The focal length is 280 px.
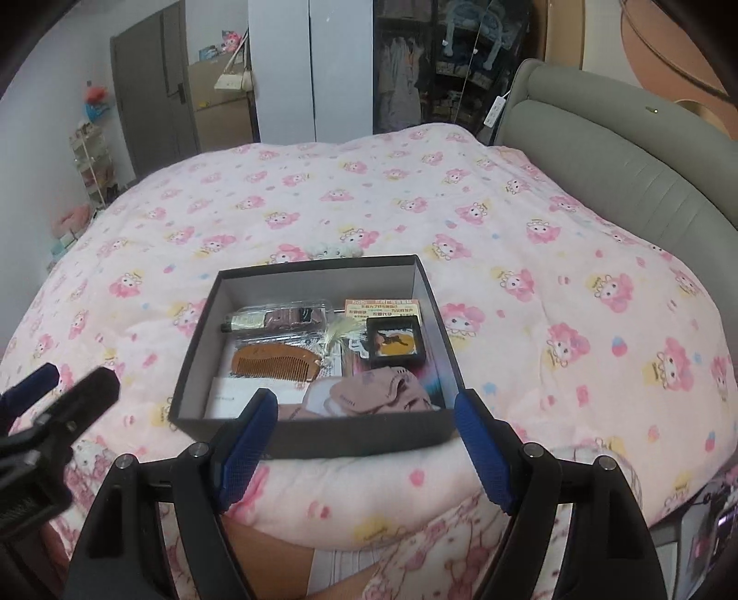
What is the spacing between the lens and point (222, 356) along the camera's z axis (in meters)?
0.36

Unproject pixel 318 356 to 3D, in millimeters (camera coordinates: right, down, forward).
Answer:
(-57, 50, 351)

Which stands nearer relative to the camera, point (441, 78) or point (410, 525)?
point (410, 525)

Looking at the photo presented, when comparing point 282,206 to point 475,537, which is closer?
point 475,537

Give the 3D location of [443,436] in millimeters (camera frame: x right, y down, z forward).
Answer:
(81, 123, 266)

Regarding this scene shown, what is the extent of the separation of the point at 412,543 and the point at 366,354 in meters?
0.23

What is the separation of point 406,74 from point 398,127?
1.314 feet

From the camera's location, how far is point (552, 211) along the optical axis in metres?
0.51

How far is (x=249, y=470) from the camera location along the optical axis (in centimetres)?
7.5

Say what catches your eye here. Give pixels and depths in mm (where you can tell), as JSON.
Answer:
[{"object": "tube", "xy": [244, 320], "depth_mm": 369}, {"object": "black open box", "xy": [318, 436], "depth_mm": 250}, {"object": "pink sock", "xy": [369, 396], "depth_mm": 290}, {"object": "grey padded headboard", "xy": [646, 153]}, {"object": "small black framed case", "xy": [395, 344], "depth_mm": 362}, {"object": "wooden comb", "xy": [276, 363], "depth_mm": 344}]

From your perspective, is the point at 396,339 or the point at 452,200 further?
the point at 452,200

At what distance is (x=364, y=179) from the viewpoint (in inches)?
30.82

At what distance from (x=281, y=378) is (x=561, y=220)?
622 millimetres

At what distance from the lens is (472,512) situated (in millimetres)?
221

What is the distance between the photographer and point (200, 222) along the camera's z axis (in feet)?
2.11

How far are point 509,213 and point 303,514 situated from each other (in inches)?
26.90

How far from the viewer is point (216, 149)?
1618mm

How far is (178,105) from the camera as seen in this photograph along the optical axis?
4.999 ft
